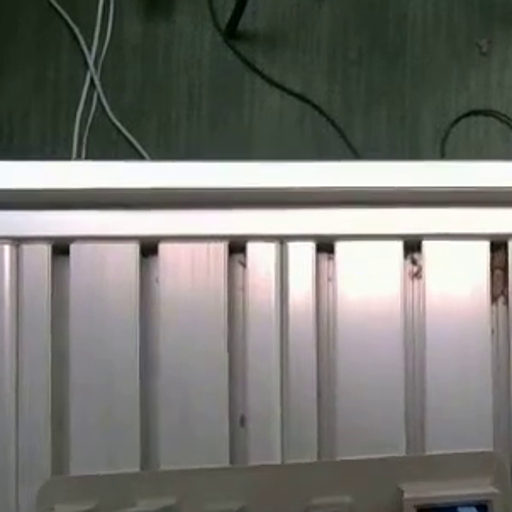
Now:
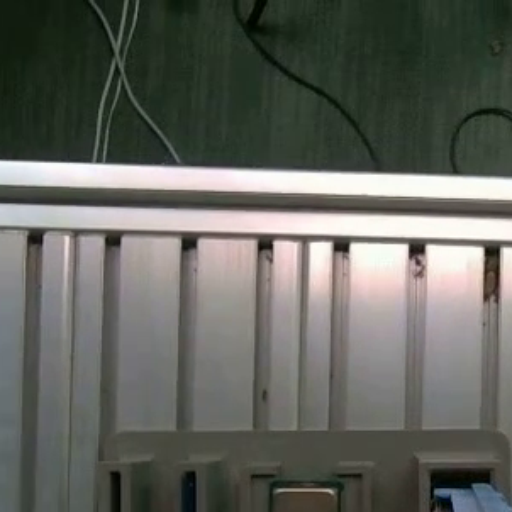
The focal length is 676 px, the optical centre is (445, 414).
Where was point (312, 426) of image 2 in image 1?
[297, 457]
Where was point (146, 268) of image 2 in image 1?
[100, 279]
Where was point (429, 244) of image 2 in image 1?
[426, 241]
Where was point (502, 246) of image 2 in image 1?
[510, 240]
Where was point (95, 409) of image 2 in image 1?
[46, 445]
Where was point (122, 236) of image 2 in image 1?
[72, 243]
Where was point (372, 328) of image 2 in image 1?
[363, 339]
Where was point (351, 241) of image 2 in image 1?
[336, 240]
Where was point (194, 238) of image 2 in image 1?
[154, 242]
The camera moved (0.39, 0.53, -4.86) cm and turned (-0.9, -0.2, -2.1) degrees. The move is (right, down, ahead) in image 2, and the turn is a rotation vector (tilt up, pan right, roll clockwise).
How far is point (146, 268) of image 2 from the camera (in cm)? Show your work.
Match in image 1: (100, 279)
Lens distortion: small
With the camera's turn undone = (100, 279) rotated by (0.9, 0.2, 2.1) degrees = (107, 256)
Parallax in x = 107 − 146 = -39 px
Pixels from centre = 107 − 445 = -338 px
Depth = (focal length × move right − pixels from centre × move ahead) / parallax = (676 × 0.39 − (-338) × (-4.86)) / (-39) = (263.64 − 1642.68) / (-39) = -1379.04 / (-39) = 35.4 cm
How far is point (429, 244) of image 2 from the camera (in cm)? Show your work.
Match in image 1: (426, 241)
Lens distortion: small
With the camera's turn undone = (426, 241) rotated by (0.9, 0.2, 2.1) degrees = (435, 229)
Parallax in y = 229 − 244 = -15 px
Pixels from centre = 229 − 414 = -185 px
Depth = (focal length × move down − pixels from centre × move ahead) / parallax = (676 × 0.53 − (-185) × (-4.86)) / (-15) = (358.28 − 899.1) / (-15) = -540.82 / (-15) = 36.1 cm
